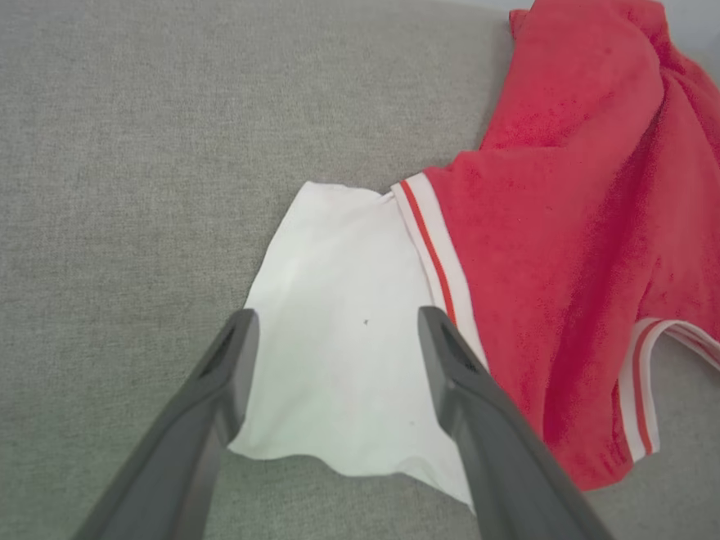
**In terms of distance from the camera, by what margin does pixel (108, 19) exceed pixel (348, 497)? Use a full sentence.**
The range offset of pixel (108, 19) beyond pixel (348, 497) is 7.7 centimetres.

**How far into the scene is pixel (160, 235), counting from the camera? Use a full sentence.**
The camera is separated from pixel (160, 235) by 18.3 centimetres.

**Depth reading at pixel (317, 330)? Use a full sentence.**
Pixel (317, 330) lies at roughly 18.1 centimetres from the camera.

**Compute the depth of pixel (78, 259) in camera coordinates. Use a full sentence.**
Pixel (78, 259) sits 17.2 centimetres from the camera.

